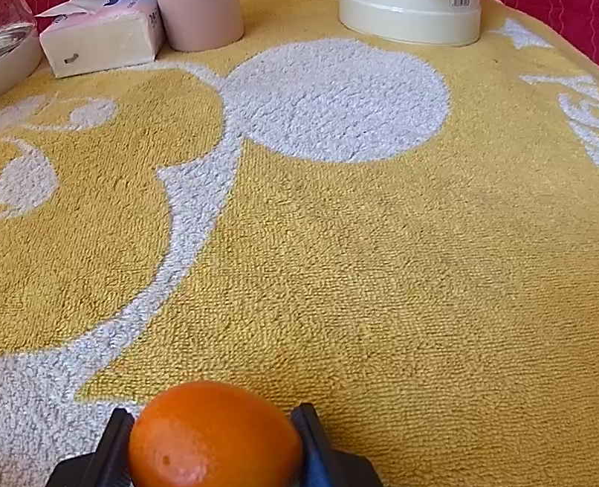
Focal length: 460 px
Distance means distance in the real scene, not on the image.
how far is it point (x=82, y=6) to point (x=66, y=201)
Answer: 21.9 centimeters
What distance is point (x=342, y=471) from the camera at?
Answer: 8.8 centimeters
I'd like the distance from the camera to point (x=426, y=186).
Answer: 19.3 centimeters
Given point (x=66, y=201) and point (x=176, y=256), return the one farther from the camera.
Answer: Point (x=66, y=201)
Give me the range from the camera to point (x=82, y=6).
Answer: 31.0 centimeters
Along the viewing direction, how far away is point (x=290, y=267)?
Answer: 16.3 centimeters
